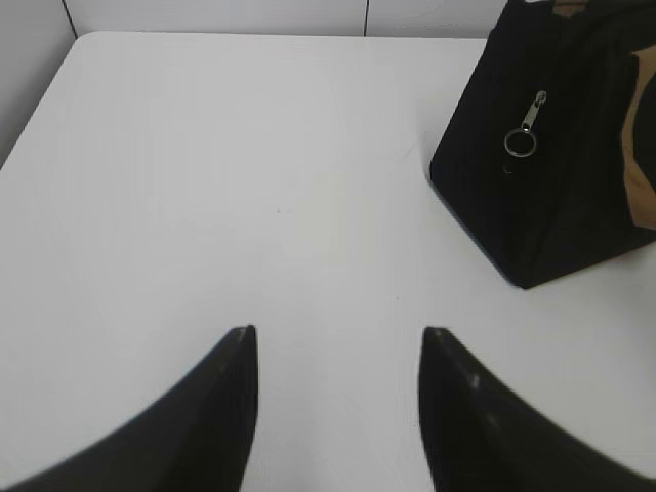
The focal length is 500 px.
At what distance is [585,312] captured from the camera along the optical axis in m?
0.418

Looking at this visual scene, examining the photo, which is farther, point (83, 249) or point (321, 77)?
point (321, 77)

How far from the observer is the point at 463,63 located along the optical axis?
69.0 cm

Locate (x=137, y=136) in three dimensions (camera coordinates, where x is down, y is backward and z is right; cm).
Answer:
(-10.1, -53.8, -20.6)

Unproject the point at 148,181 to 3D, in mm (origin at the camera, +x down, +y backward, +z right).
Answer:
(-49, -493, -179)

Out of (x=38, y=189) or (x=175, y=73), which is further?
(x=175, y=73)

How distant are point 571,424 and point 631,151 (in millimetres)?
193

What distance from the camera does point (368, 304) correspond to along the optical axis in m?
0.410

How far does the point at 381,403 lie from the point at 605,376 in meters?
0.171

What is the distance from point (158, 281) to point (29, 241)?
0.122 meters

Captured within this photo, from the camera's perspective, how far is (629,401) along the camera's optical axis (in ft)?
1.201

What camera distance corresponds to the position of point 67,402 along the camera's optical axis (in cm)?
34.3

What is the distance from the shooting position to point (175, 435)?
74mm

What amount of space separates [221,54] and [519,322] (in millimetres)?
497

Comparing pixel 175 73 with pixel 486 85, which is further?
pixel 175 73

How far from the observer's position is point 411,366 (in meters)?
0.376

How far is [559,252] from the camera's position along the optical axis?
0.402 metres
